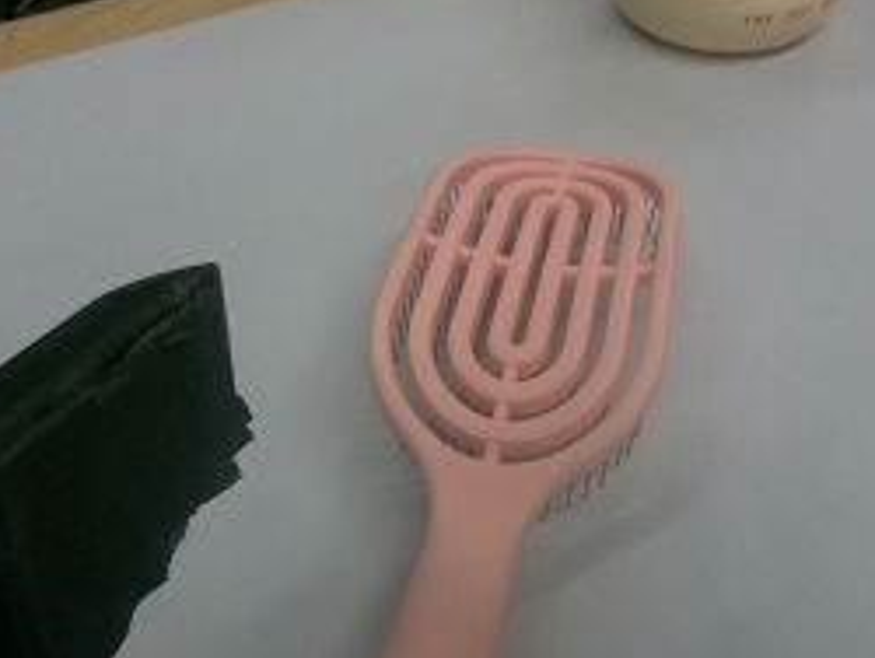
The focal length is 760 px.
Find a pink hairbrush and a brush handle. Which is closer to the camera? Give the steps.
Pink hairbrush: at (523, 306), depth ≈ 19.8 cm
Brush handle: at (439, 656), depth ≈ 14.4 cm
Comparison: 14.4 < 19.8
Answer: brush handle
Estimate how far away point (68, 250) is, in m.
0.260
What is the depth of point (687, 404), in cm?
21.0
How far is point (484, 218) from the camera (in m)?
0.221
